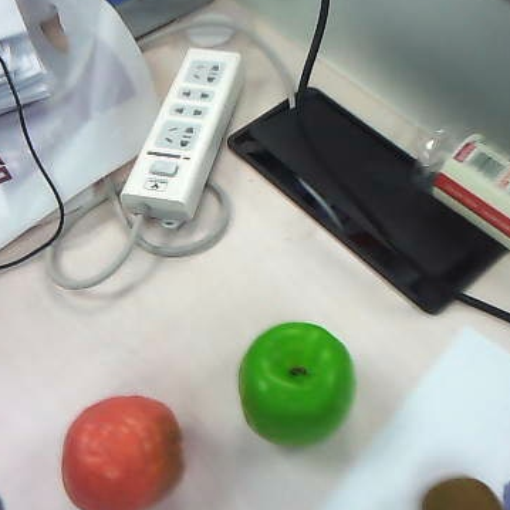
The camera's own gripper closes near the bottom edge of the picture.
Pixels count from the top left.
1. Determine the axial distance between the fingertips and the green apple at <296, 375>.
about 9.5 in
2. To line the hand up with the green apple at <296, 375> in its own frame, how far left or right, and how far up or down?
0.2 in to the left; 8.2 in down
